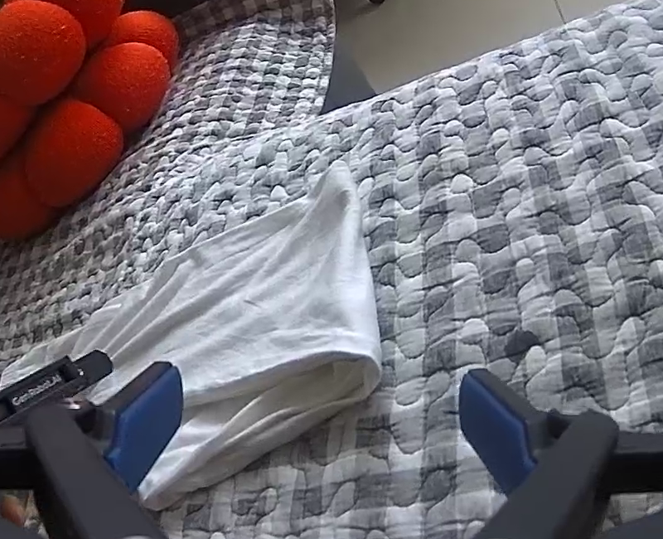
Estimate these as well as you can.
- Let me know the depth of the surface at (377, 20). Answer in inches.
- 55.2 in
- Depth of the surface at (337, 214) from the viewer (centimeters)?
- 37.0 cm
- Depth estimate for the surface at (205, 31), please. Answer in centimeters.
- 81.3 cm
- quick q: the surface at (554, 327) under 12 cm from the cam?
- no
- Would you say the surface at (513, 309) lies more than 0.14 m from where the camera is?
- yes
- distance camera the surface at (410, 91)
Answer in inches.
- 16.8 in
